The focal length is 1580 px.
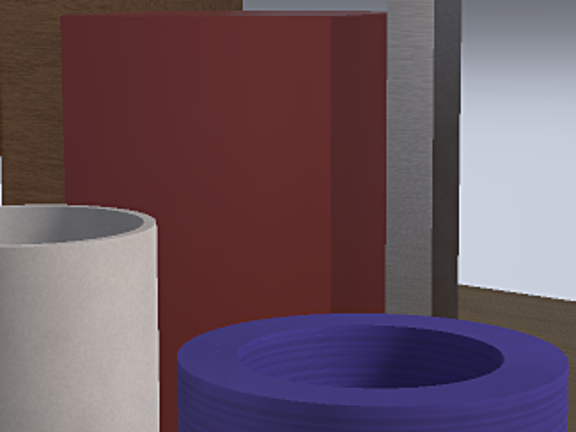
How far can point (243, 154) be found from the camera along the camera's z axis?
2884mm

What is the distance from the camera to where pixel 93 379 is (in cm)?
37.0

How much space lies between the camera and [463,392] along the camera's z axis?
0.42 metres

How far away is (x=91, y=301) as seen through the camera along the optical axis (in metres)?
0.37

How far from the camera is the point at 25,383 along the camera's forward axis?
14.29 inches

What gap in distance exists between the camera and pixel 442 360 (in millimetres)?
490

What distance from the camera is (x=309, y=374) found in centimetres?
49.5

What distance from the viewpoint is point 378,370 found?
0.50 meters

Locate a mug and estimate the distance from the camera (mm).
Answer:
(2,416), 364 mm

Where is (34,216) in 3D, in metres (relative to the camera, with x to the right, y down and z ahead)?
(-0.068, 0.000, 0.422)

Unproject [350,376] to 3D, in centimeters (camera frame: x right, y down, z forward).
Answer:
(1.9, 5.0, 49.9)
